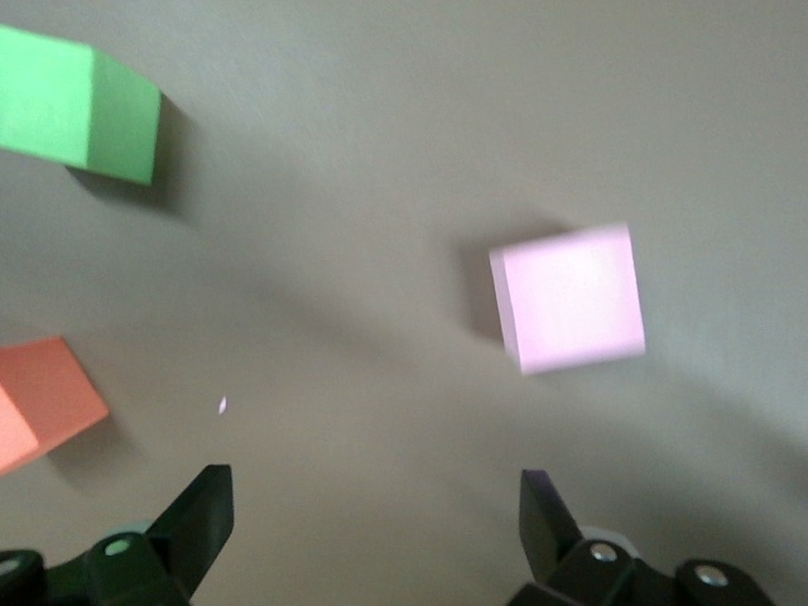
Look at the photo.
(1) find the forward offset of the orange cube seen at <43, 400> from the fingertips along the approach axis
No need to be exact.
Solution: 12 centimeters
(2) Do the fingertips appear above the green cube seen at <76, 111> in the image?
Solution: no
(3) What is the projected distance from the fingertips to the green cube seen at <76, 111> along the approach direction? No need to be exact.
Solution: 10 centimeters
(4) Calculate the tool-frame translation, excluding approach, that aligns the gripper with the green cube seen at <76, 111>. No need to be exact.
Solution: 16 centimeters left, 15 centimeters up
